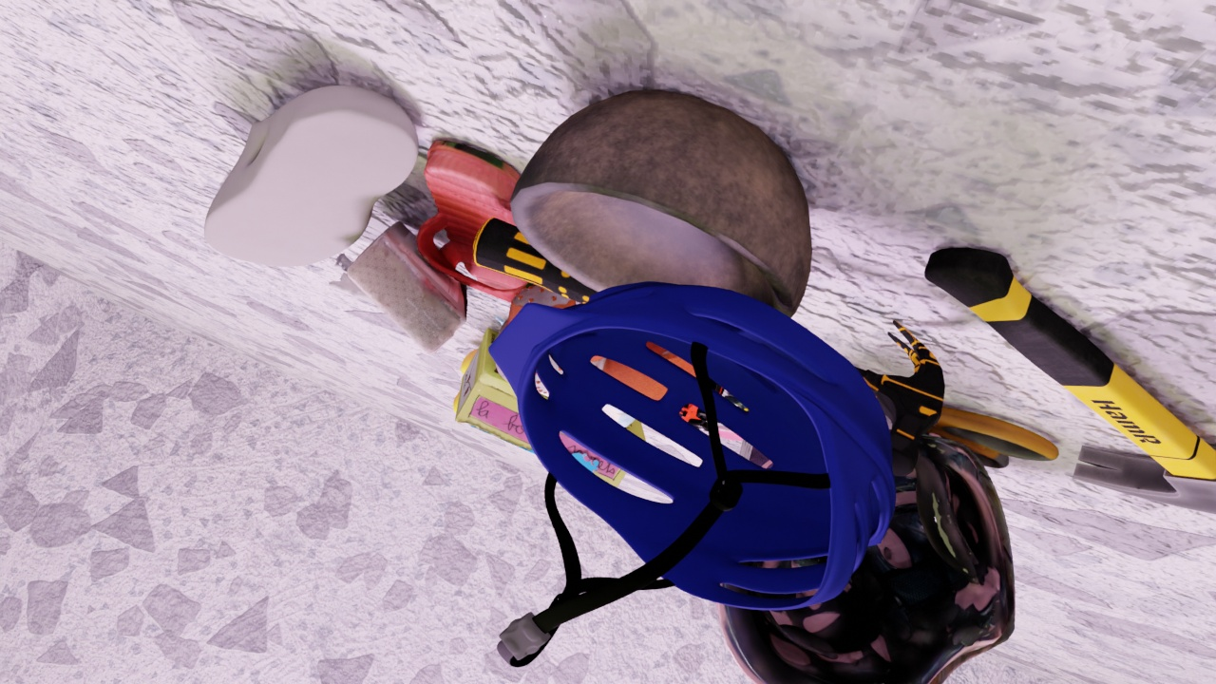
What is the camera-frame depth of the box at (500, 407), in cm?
106.0
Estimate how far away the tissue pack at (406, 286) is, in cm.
73.2
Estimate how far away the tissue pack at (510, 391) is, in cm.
93.5
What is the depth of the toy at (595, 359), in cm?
71.9
